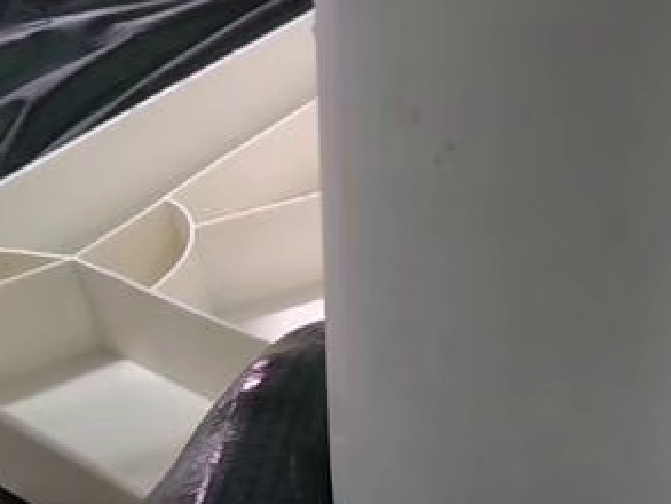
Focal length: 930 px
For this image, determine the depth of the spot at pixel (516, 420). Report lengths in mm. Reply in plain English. It's about 52 mm away.
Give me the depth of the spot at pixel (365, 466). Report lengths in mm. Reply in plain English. About 59 mm from the camera.
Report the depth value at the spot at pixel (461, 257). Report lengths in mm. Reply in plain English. The spot at pixel (461, 257) sits about 52 mm away.
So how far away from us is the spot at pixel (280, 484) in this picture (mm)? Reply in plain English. I'd say 63 mm.
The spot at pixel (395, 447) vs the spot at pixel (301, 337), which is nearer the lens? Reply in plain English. The spot at pixel (395, 447) is closer to the camera.
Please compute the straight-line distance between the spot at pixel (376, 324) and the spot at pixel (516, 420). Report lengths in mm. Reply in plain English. Around 10 mm.
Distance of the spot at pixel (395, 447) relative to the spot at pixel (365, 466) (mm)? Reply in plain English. That's roughly 4 mm.
